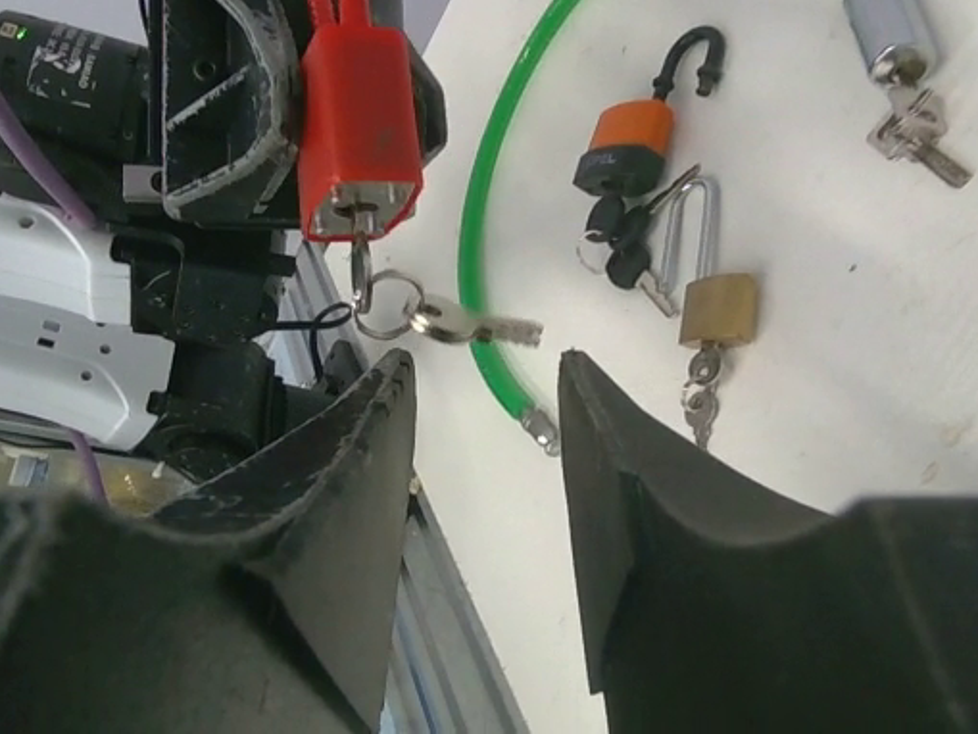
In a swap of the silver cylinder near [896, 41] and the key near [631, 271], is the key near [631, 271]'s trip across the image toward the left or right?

Right.

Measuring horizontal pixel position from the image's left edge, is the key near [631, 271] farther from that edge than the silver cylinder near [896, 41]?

No.

